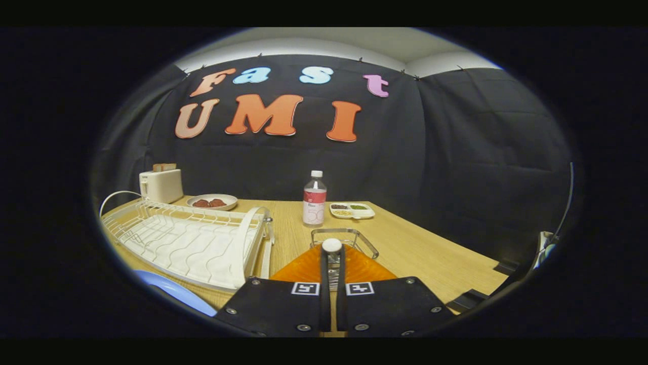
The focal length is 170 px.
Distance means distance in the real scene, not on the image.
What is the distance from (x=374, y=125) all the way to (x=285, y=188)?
0.561m

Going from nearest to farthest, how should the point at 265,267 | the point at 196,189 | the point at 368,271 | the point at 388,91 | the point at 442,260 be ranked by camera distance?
1. the point at 368,271
2. the point at 265,267
3. the point at 442,260
4. the point at 196,189
5. the point at 388,91

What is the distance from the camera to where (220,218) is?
0.379m

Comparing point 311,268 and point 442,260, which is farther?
point 442,260

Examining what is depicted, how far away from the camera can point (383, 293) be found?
0.201ft

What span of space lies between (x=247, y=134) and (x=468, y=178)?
1074 millimetres

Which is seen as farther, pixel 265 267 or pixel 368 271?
pixel 265 267

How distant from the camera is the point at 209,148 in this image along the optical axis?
624mm

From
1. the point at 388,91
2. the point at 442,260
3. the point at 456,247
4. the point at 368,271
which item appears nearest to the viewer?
the point at 368,271

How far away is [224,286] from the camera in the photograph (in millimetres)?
114

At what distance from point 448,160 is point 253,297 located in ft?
3.118

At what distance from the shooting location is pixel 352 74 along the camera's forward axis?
68.0 cm

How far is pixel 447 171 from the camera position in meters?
0.701

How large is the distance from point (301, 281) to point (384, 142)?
836 mm

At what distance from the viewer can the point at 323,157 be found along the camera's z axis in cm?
74.4

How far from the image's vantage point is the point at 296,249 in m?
0.311

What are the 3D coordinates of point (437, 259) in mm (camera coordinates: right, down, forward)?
(222, 163, 254)

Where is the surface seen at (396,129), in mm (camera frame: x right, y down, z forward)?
(367, -369, 781)

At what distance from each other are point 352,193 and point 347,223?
1.103ft

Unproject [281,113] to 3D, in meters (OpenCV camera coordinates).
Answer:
(-0.213, -0.394, 0.664)

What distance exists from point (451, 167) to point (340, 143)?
59.6 cm

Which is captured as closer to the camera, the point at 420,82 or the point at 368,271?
the point at 368,271

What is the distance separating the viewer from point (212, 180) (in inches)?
25.91
